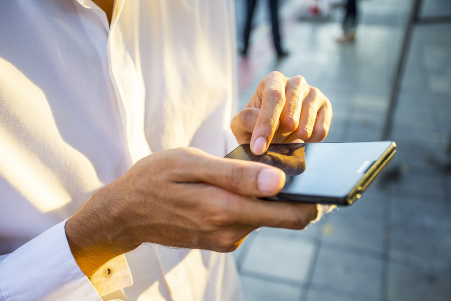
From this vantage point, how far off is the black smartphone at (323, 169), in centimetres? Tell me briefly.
Along the camera's viewing axis, the black smartphone at (323, 169) is 41.7 cm out.
